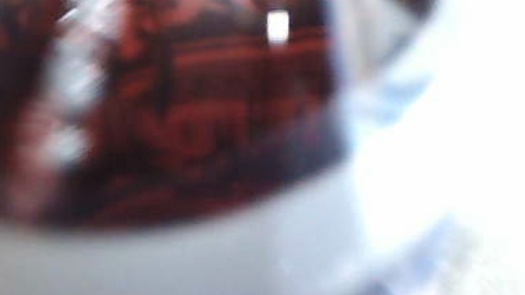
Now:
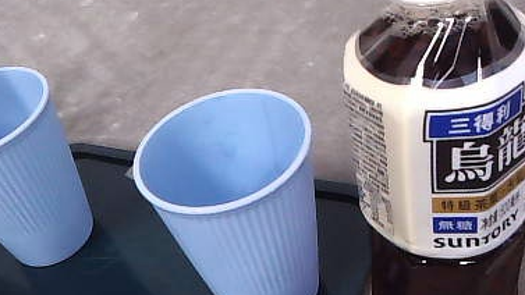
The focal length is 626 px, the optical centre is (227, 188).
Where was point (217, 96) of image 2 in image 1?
out of view
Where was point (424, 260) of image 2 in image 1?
out of view
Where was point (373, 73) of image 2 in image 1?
out of view
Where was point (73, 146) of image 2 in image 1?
out of view
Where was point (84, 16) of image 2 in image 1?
out of view
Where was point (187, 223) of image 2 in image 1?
out of view
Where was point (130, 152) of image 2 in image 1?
out of view
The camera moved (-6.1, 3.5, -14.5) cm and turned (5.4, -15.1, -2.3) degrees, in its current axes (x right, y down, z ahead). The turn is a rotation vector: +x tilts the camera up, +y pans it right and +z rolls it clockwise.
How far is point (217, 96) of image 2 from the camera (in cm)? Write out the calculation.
Same point in image 1: out of view, so can't triangulate
Estimated depth ≈ 31.2 cm
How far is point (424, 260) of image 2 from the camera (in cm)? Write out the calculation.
Same point in image 1: out of view, so can't triangulate
Estimated depth ≈ 23.1 cm
